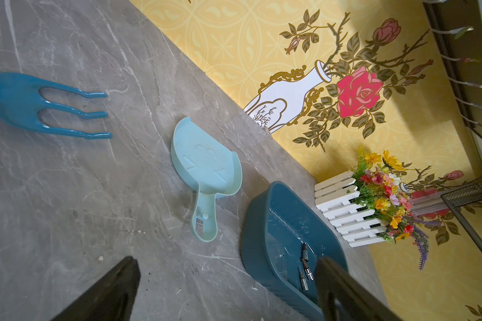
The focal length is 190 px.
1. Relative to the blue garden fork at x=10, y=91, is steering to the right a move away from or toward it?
away from
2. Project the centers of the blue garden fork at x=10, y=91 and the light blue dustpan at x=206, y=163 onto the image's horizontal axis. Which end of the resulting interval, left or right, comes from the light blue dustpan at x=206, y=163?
right
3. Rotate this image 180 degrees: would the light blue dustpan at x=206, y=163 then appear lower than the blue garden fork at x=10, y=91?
no
